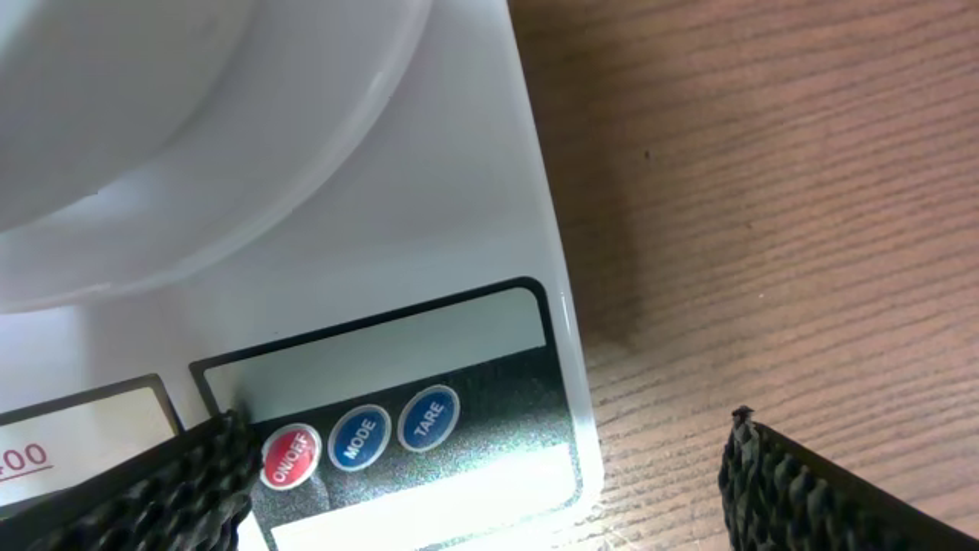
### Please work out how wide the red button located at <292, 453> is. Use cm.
Maybe 1.1 cm.

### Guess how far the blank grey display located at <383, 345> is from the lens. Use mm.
The camera is 96 mm from the blank grey display located at <383, 345>.

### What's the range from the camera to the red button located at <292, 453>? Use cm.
The depth is 9.8 cm.

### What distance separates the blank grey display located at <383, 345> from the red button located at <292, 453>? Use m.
It's about 0.029 m.

